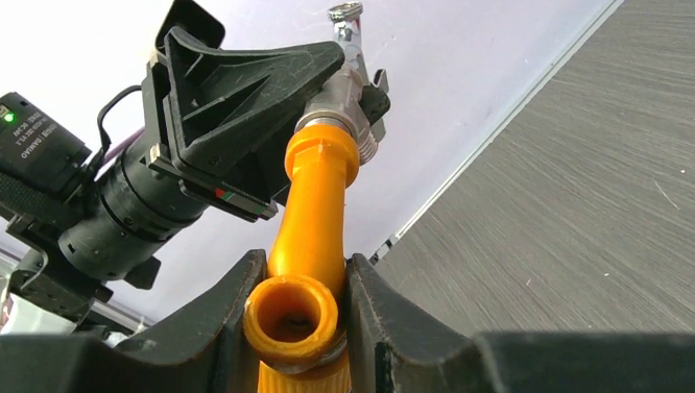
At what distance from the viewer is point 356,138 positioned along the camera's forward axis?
0.599 feet

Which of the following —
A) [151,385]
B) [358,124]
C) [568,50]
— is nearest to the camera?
[151,385]

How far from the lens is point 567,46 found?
0.621 meters

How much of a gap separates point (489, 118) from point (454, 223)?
0.216 meters

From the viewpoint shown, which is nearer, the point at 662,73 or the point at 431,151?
the point at 662,73

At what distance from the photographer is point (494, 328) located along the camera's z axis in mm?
426

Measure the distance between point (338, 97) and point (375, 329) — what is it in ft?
0.421

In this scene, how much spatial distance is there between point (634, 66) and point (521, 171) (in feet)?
0.493

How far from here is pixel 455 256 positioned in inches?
20.80

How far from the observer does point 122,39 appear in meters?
0.561

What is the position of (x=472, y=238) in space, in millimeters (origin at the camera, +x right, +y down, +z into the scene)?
(141, 48, 527)

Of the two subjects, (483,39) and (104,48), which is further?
(483,39)

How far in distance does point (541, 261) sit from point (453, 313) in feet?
0.341

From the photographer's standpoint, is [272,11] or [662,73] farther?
[272,11]

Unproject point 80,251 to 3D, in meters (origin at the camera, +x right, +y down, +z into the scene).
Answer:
(-0.158, 0.033, 0.254)

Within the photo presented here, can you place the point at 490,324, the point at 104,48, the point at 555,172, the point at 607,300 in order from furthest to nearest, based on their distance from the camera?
the point at 104,48 → the point at 555,172 → the point at 490,324 → the point at 607,300

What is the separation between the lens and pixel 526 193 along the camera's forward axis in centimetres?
50.0

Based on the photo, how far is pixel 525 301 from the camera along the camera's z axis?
0.417 m

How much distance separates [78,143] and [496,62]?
0.579 metres

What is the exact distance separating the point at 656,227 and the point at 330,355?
1.153 ft

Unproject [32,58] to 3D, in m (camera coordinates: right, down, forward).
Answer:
(-0.405, -0.178, 0.551)

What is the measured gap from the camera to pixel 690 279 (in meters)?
0.325

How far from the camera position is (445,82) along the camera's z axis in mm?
665
